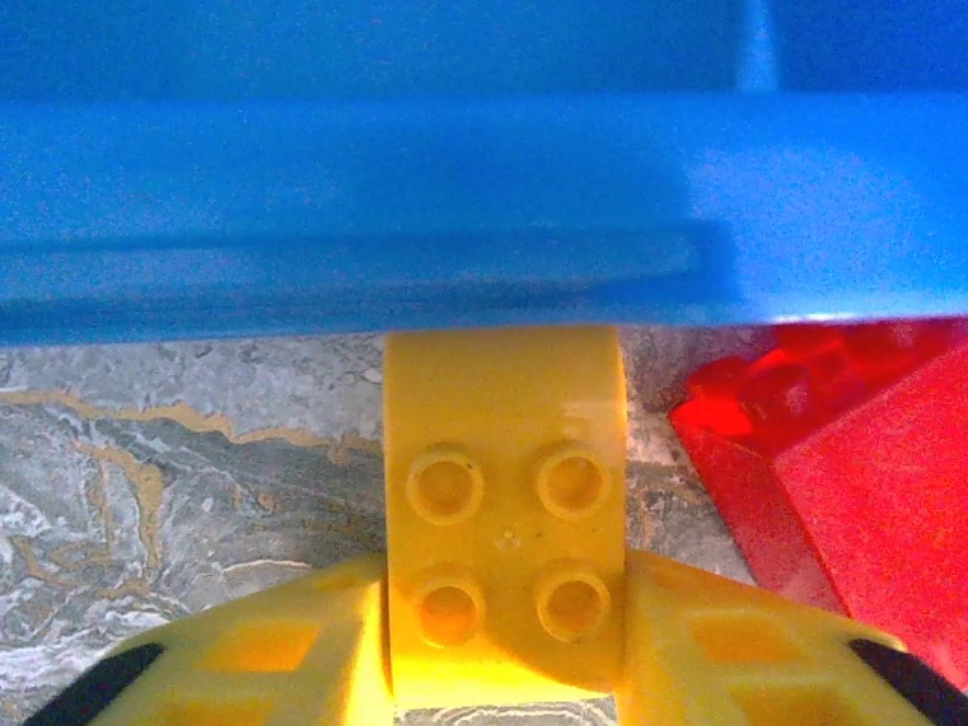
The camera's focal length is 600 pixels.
(1) is the robot's hand on the left or right of the red plastic brick at 828,445 in this shot?
Solution: left
(2) Which horizontal direction does the red plastic brick at 828,445 take toward the yellow lego at 505,419 in this image, right or left?
Solution: left
